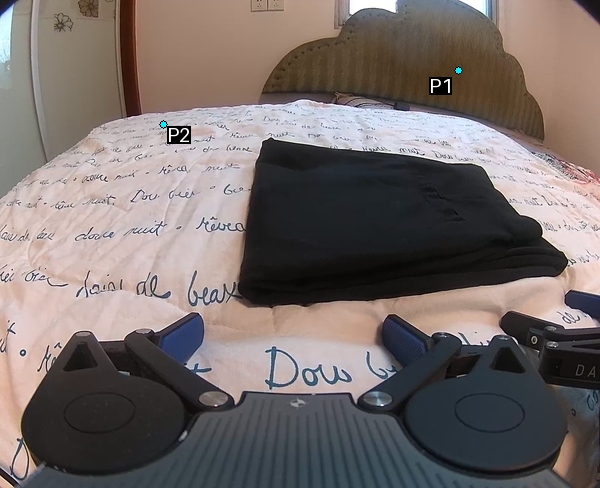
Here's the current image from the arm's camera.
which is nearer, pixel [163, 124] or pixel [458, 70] Pixel [163, 124].
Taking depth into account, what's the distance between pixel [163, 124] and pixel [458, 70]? 1.704m.
